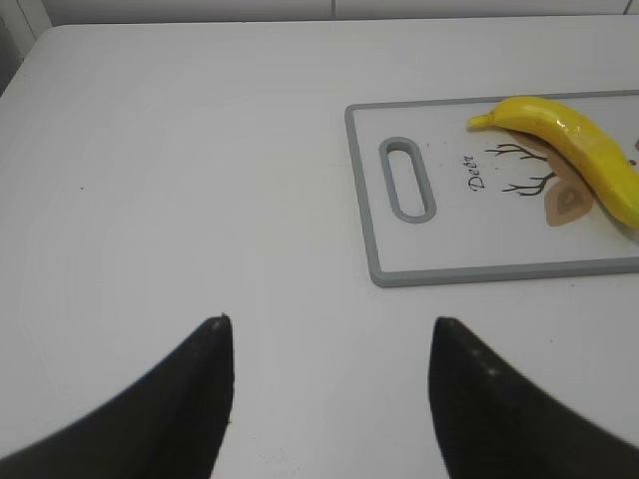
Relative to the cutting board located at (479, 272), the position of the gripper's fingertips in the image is lower.
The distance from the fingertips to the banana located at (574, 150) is 41.6 centimetres.
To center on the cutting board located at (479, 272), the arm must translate right.
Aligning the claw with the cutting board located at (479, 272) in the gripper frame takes 12.2 centimetres to the right and 10.0 centimetres down.
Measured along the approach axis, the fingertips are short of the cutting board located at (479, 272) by 25.3 centimetres.
